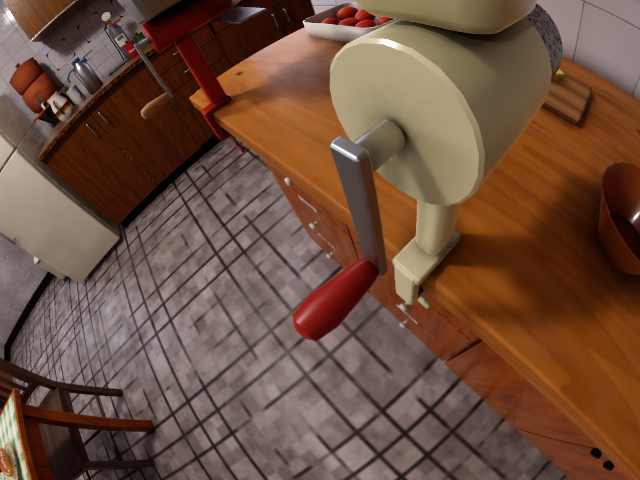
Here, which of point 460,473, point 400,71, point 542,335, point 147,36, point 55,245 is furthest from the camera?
point 55,245

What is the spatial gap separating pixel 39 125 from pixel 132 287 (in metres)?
1.510

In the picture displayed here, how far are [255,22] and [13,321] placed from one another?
12.373ft

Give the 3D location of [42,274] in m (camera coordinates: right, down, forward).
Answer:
(-2.742, 0.341, 1.842)

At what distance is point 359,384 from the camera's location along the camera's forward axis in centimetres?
97.3

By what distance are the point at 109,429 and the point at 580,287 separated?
1541mm

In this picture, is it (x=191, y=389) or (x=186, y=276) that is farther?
(x=186, y=276)

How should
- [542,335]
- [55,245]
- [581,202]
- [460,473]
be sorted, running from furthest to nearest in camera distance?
[55,245]
[460,473]
[581,202]
[542,335]

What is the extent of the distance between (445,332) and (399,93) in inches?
24.81

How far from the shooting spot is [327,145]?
349 millimetres

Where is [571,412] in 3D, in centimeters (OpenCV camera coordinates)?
(21.5, 14.8, 14.2)

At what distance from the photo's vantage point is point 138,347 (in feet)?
4.279

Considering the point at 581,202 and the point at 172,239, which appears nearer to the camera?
the point at 581,202

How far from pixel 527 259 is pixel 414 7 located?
236mm

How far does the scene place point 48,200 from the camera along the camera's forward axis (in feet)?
3.969

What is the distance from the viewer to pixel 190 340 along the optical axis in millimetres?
1248

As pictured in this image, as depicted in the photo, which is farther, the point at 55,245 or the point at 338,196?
the point at 55,245

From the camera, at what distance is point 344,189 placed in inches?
4.63

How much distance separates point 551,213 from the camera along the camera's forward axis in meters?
0.224

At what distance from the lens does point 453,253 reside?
9.35 inches

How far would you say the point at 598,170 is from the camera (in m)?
0.224

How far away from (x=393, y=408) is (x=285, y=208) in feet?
3.555

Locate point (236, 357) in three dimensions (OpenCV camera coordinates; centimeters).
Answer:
(-37.0, 52.0, 115.0)
